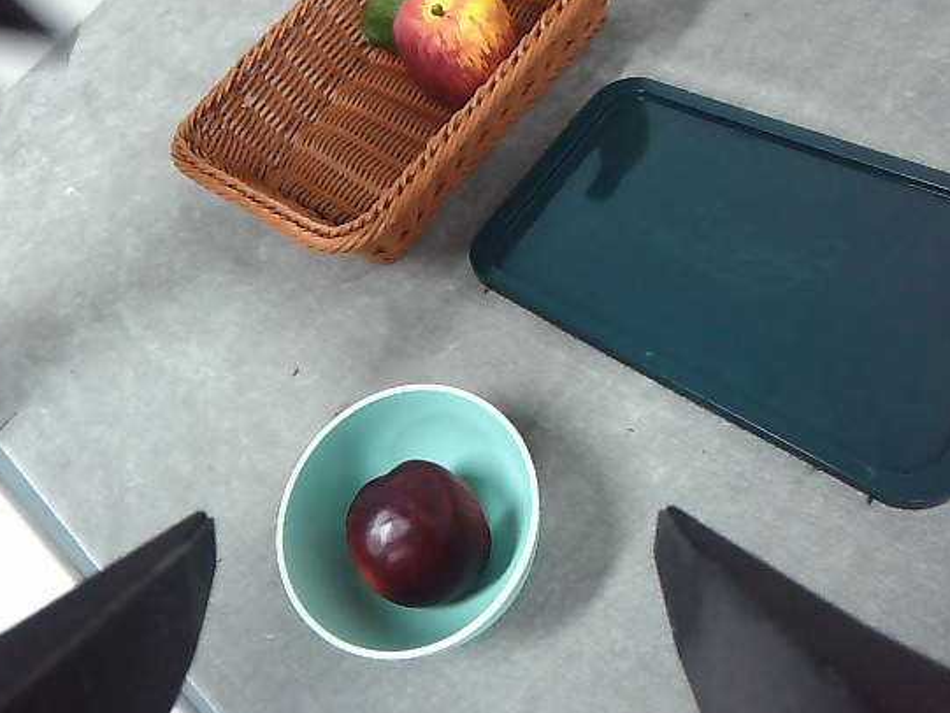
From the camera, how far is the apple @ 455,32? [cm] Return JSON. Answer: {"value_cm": 45.8}
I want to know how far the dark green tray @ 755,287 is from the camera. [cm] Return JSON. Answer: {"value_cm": 39.4}
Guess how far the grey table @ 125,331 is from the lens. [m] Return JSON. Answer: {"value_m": 0.533}
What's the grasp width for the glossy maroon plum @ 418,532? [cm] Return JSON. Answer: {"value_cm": 6.0}
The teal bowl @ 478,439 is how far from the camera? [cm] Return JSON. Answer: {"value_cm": 36.7}
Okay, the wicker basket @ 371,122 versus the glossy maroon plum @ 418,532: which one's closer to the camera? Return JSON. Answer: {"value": "glossy maroon plum"}
